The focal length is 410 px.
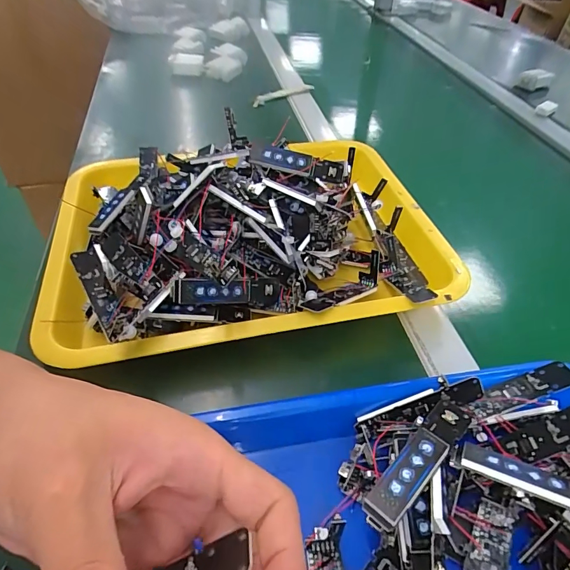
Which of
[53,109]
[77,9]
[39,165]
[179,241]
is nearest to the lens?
[179,241]

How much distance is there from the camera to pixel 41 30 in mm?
869

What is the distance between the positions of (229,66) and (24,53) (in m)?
0.545

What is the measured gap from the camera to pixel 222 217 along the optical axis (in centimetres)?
36.7

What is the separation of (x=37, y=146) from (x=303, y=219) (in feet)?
3.316

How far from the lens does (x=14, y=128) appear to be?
3.379 ft

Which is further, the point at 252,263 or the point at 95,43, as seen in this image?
the point at 95,43

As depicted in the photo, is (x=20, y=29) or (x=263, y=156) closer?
(x=263, y=156)

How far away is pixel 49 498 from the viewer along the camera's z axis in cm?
12.1

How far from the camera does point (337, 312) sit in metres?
0.294

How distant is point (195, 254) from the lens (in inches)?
11.61

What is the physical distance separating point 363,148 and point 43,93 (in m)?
0.866

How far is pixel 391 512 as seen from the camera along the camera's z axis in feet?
0.616

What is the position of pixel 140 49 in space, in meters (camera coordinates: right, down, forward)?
(-0.306, -0.498, 0.863)

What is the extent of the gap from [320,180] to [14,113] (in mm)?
1027

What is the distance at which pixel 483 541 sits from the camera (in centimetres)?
20.9

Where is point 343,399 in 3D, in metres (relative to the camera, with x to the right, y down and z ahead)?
(0.036, 0.070, 0.251)

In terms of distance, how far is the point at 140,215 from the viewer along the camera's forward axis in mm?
317

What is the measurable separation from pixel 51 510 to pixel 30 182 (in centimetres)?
124.0

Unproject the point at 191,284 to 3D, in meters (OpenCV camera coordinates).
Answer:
(-0.064, 0.000, 0.281)

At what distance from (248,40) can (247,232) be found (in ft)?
2.420

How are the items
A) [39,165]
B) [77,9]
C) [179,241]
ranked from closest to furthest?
1. [179,241]
2. [77,9]
3. [39,165]

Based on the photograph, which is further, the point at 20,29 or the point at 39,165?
the point at 39,165
